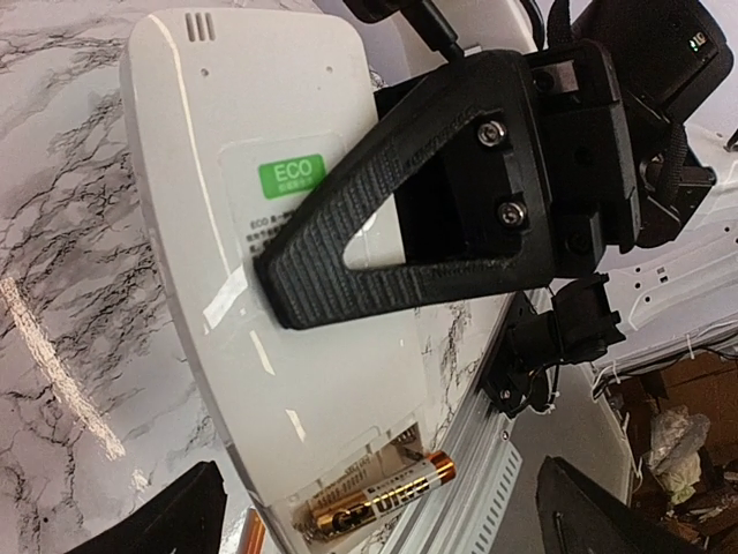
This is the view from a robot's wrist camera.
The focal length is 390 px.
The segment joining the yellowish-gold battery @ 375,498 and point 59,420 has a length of 7 inches.
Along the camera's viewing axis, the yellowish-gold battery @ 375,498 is 4 inches out.
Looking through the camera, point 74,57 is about 9 inches away.
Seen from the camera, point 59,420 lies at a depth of 6 inches.
